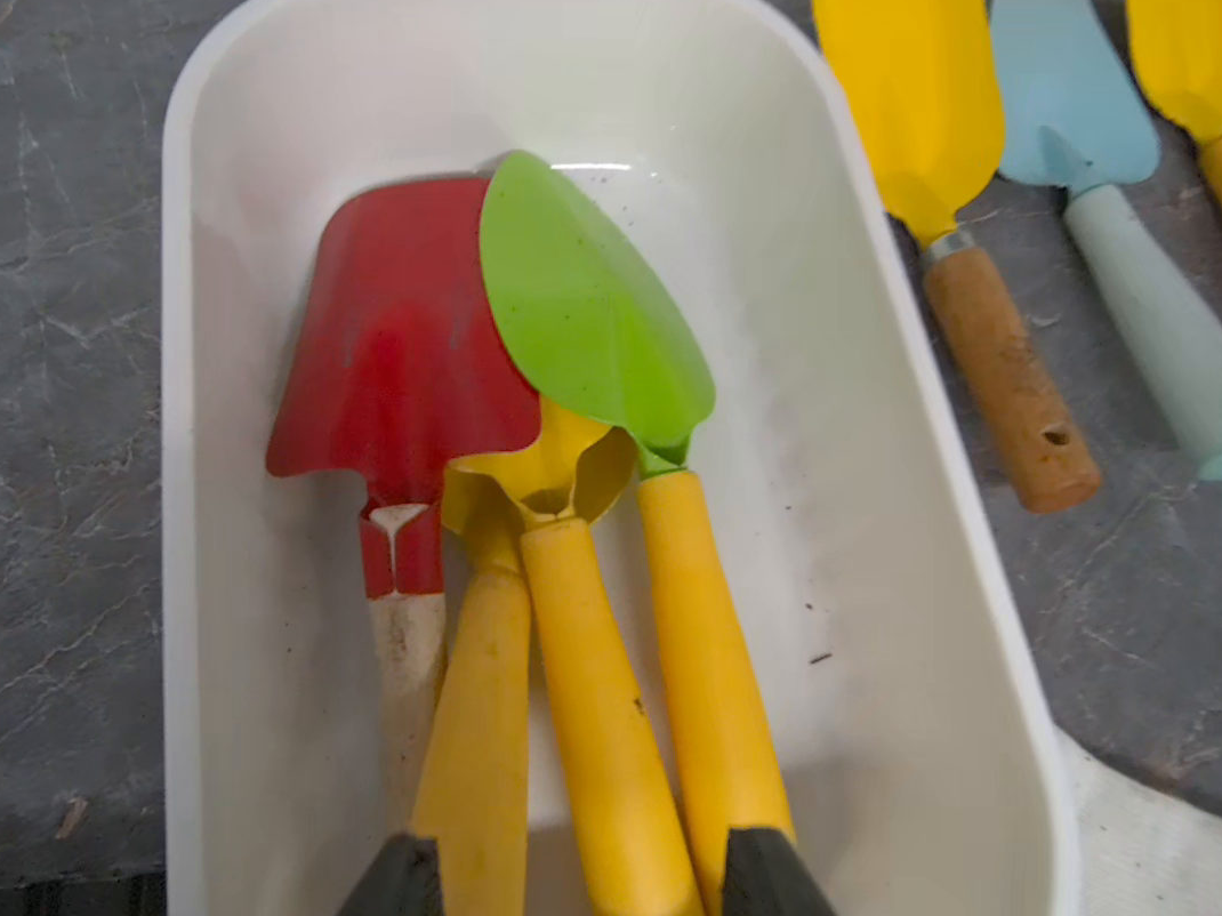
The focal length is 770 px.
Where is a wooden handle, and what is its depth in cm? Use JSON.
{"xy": [1044, 456], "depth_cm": 21.8}
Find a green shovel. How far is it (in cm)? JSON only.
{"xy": [595, 332], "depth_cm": 19.9}
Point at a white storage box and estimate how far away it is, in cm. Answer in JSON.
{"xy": [390, 71], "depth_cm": 20.2}
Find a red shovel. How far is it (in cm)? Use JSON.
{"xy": [412, 394], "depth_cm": 18.9}
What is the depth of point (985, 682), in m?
0.16
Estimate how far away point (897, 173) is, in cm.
27.2
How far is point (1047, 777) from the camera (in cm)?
14.7
